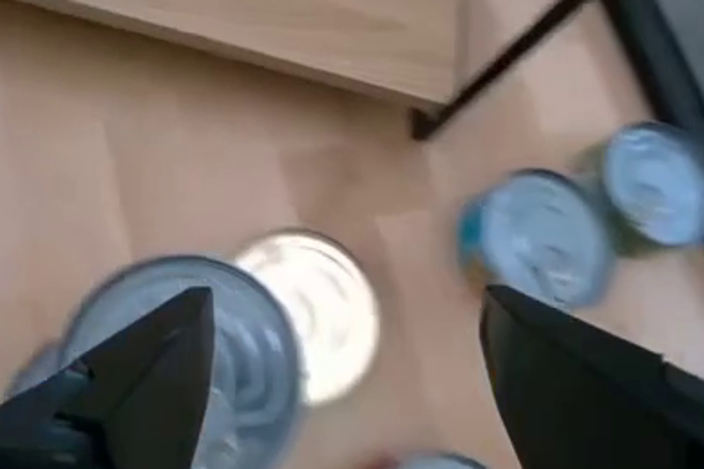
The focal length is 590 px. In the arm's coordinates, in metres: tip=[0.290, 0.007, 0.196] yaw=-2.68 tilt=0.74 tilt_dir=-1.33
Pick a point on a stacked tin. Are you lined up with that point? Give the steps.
Stacked tin: pixel (252, 363)
Going straight down, the gripper lands at: (261, 368)
Gap right in the image ≈ -0.003 m
Gap up in the image ≈ 0.001 m
Image right, in the arm's axes = (cos(yaw), sin(yaw)) = (cos(-2.68), sin(-2.68)) = (-0.895, -0.445)
Image up, in the arm's axes = (-sin(yaw), cos(yaw)) = (0.445, -0.895)
Move = gap right · image right + gap up · image up = -0.003 · (-0.895, -0.445) + 0.001 · (0.445, -0.895) = (0.003, 0.000) m
New position = tip + move = (0.290, 0.007) + (0.003, 0.000) = (0.293, 0.007) m
Distance to move = √(0.003² + 0.000²) = 0.003 m
Lined up (within 0.02 m)? 0.003 < 0.02, so yes
